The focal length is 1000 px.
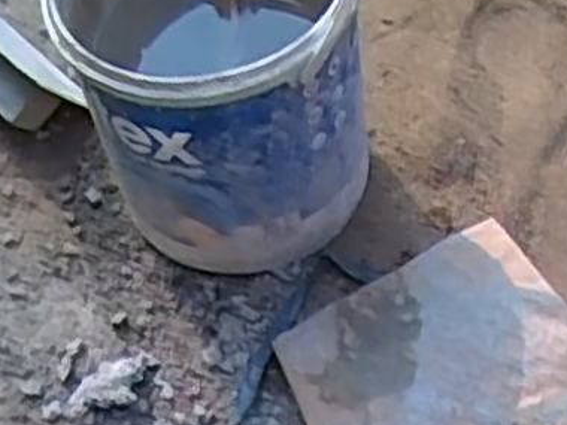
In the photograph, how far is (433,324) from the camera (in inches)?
23.44

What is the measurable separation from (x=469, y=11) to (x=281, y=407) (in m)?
0.34

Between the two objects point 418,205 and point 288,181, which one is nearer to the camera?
point 288,181

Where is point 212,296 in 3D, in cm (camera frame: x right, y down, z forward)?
(-4.7, 5.7, 67.7)

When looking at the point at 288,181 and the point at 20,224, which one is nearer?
the point at 288,181

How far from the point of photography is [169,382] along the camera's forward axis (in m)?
0.66

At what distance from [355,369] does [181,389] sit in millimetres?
126

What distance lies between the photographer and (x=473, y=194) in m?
0.68

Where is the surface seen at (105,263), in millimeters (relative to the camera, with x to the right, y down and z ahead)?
(-123, 36, 710)

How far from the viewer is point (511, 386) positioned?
559 millimetres

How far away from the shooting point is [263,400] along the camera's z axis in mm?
635

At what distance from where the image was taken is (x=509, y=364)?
565 millimetres

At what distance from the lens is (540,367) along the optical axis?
55.8 cm

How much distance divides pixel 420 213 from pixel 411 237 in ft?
0.07

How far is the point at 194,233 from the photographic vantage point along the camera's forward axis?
642mm

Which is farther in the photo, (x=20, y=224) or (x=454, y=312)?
(x=20, y=224)

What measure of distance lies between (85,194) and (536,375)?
35.1 cm

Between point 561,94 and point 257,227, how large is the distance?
25.2 cm

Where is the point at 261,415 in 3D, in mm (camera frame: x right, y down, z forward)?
(-13, 129, 631)

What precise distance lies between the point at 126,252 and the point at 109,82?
0.20 m

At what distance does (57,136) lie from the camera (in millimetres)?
758
